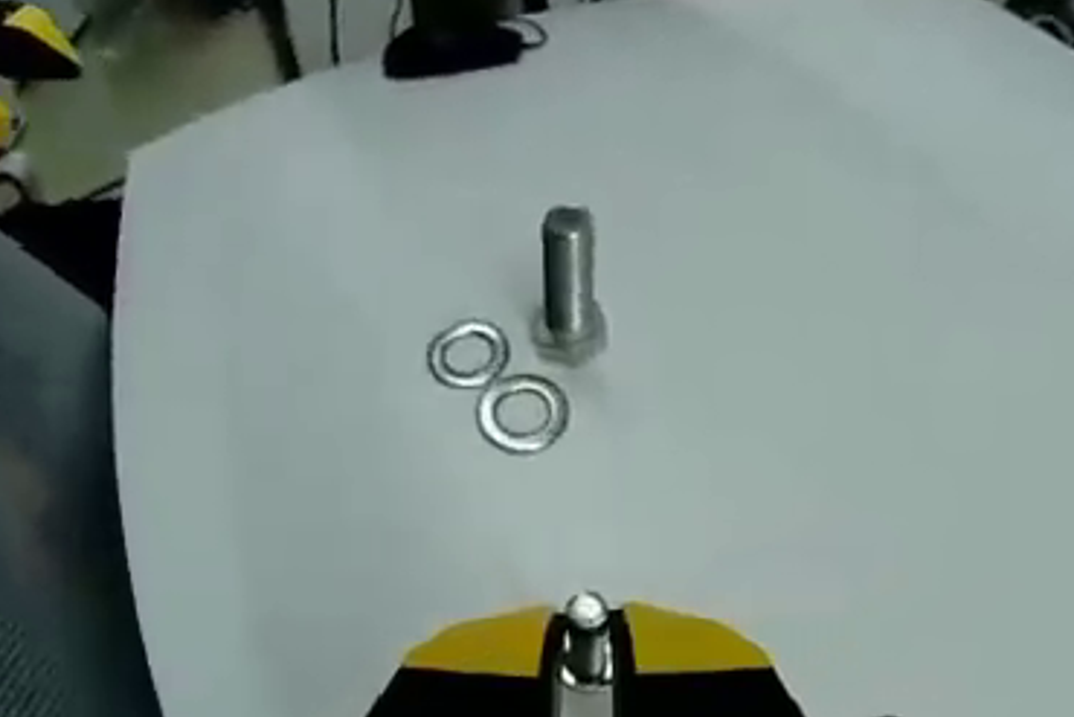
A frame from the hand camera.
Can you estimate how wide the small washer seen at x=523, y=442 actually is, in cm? 3.6 cm
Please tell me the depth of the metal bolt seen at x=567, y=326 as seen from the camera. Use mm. 252 mm
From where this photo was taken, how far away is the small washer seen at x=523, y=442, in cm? 23.8 cm
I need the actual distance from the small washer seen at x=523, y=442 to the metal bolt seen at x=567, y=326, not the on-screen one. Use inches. 2.0 in
